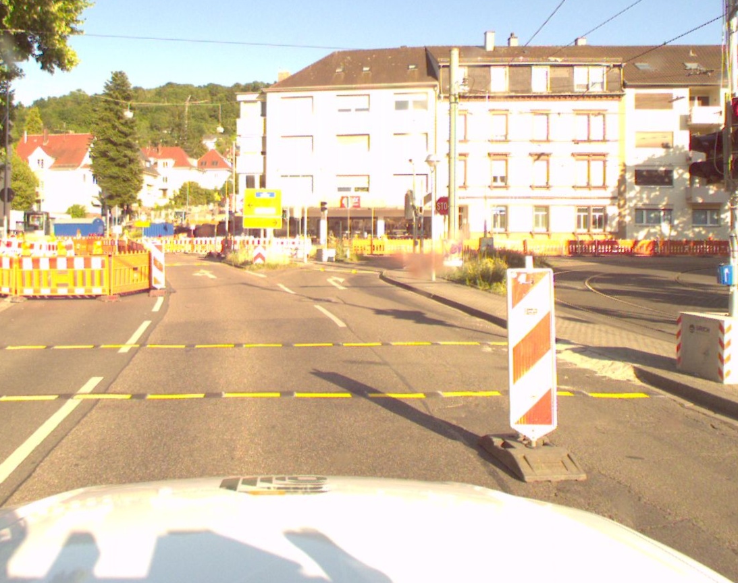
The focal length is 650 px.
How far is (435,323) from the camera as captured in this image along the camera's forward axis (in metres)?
11.3

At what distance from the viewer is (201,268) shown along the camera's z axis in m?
27.3

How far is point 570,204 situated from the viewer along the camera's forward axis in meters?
49.5

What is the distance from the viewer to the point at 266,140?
49.4m

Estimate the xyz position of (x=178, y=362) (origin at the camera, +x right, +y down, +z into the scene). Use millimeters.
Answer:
(-2308, 830, 7652)

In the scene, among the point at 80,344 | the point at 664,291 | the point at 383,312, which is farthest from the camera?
the point at 664,291

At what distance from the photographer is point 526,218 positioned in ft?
162

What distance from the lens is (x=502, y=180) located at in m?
49.3

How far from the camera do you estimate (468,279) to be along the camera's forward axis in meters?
18.3

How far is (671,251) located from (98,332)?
4257cm

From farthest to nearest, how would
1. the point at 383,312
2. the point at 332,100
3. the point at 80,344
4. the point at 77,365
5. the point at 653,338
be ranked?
the point at 332,100, the point at 383,312, the point at 653,338, the point at 80,344, the point at 77,365

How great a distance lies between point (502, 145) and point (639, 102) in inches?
399

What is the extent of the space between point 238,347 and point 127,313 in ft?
14.6

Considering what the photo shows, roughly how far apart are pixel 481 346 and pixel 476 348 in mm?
164

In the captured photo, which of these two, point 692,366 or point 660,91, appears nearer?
point 692,366

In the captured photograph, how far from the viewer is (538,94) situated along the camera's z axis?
48198 mm

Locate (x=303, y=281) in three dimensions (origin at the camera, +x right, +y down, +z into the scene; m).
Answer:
(-2.17, -0.32, 20.44)

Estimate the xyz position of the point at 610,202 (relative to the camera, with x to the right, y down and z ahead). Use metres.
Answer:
(16.72, -6.44, 49.80)

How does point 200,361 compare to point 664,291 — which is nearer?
point 200,361

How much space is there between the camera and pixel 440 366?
25.2 feet

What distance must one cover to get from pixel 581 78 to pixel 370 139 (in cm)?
1564

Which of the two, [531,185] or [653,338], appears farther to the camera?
[531,185]

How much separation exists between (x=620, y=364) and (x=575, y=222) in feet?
143
